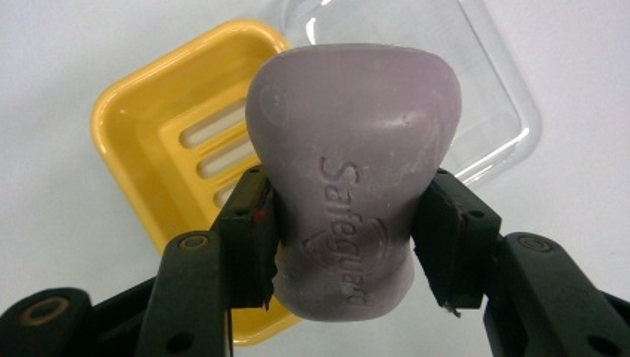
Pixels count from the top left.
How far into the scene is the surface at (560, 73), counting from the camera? 17.6 centimetres.
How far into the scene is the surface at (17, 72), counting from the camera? 16.5 centimetres.
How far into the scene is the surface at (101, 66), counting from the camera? 16.6 centimetres.
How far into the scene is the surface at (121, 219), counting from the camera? 17.1 centimetres.
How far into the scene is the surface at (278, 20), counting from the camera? 16.7 centimetres.
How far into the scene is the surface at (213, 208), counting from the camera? 16.3 centimetres.
